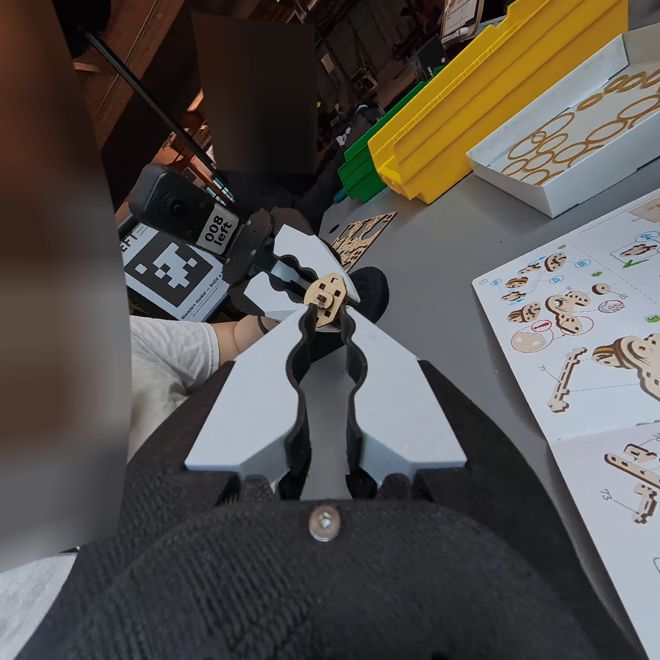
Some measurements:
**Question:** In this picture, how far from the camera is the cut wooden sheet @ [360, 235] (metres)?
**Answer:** Relative to the camera, the cut wooden sheet @ [360, 235] sits at a depth of 0.520 metres.

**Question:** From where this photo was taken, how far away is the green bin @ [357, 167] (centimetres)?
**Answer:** In camera coordinates, the green bin @ [357, 167] has a depth of 63.5 centimetres.

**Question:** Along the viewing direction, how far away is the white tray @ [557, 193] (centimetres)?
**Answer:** Relative to the camera, the white tray @ [557, 193] sits at a depth of 22.3 centimetres.

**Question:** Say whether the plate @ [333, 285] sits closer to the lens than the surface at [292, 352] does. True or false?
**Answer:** False.

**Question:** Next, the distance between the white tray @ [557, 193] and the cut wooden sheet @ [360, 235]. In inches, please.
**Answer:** The cut wooden sheet @ [360, 235] lies at a distance from the white tray @ [557, 193] of about 13.0 inches.

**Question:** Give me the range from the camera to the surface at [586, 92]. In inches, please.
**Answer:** From where the picture was taken, the surface at [586, 92] is about 12.4 inches away.

